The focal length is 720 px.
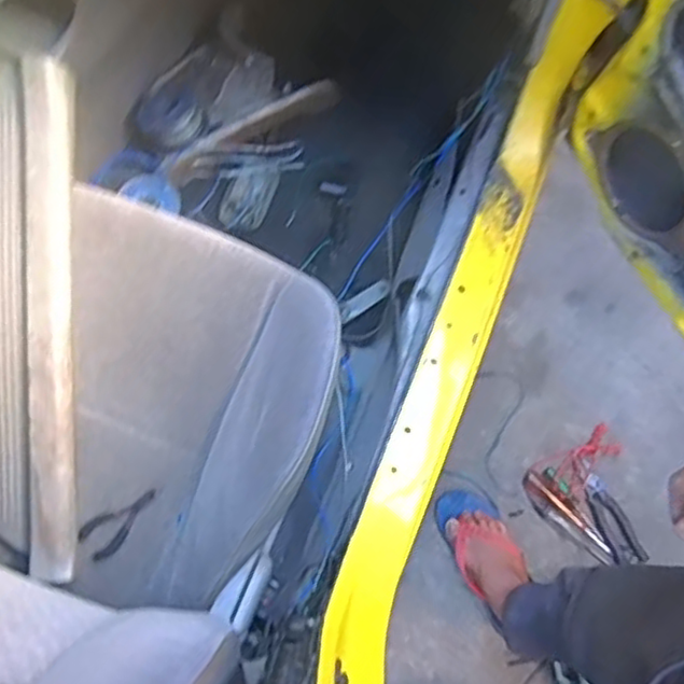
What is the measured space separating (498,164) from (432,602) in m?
0.718

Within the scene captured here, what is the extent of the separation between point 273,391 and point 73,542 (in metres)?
0.291

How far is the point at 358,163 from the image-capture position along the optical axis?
1.230m

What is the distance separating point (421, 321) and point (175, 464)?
416mm

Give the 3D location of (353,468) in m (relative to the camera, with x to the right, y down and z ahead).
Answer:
(0.015, 0.172, 0.965)

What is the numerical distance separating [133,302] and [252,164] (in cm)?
39.0

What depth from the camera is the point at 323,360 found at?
0.832m

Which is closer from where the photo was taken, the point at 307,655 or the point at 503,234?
the point at 307,655

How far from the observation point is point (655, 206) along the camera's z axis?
1008 millimetres

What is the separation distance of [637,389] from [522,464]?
27.3 cm

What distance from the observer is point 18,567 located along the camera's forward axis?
799mm

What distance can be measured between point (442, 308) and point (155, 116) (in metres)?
0.526

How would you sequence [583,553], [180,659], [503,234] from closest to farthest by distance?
[180,659], [503,234], [583,553]

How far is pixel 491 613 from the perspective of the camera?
1.213m

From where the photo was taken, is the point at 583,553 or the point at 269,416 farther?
the point at 583,553

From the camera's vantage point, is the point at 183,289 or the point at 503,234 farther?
the point at 503,234

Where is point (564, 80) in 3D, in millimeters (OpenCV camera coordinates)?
(308, -360, 1055)

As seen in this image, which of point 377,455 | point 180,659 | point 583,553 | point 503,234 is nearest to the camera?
point 180,659

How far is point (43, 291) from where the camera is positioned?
0.829 metres

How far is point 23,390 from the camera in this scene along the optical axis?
0.817 metres

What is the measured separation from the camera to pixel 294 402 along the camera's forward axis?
32.44 inches

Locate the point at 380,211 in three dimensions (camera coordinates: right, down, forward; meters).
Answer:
(0.061, -0.208, 1.201)

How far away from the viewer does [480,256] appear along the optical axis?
108.8cm
